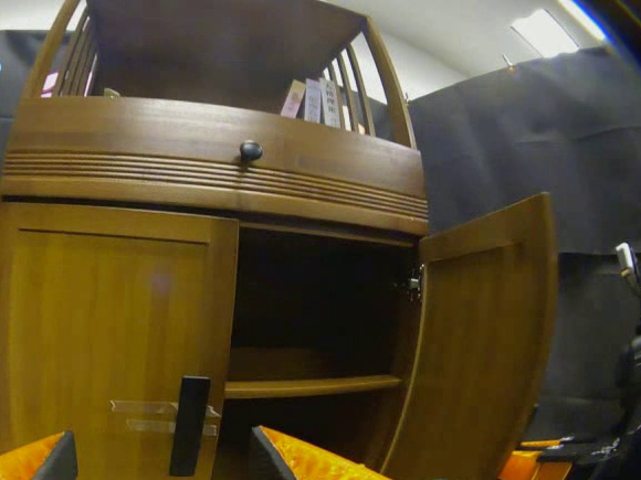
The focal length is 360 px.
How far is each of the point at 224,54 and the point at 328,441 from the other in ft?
2.966

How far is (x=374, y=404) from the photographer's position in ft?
1.633

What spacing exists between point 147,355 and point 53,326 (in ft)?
0.348

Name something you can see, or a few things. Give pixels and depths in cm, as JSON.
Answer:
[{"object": "shelf", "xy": [310, 385], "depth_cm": 39.6}, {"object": "black handle", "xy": [190, 425], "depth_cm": 31.1}, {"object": "wooden shoe cabinet", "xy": [212, 163], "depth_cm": 36.2}]

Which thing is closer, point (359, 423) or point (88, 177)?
point (88, 177)

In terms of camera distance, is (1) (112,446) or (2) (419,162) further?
(2) (419,162)

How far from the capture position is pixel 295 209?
1.304ft

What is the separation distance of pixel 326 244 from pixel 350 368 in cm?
23.4

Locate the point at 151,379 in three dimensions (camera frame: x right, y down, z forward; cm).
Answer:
(-16.9, 16.8, 31.3)

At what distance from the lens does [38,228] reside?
0.260m

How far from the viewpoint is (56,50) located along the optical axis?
34.3 centimetres

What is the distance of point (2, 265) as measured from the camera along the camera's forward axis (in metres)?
0.236

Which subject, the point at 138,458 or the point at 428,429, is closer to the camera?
the point at 138,458

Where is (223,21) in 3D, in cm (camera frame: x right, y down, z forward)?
(-13.4, -51.7, 58.8)

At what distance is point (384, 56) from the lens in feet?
1.937

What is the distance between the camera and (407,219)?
1.567ft

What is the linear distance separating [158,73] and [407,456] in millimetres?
955

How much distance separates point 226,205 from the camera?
0.360m
